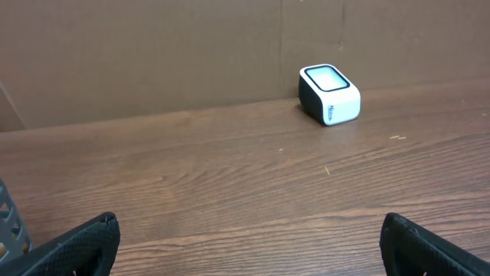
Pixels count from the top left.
To center on the grey basket at column 16, row 241, the arm must translate left.
Projected onto the approach axis, the distance from the fingertips to the grey basket at column 16, row 241 comes to 0.097 metres.
To face the grey basket at column 16, row 241 head-on, the arm should shift in its camera frame down.
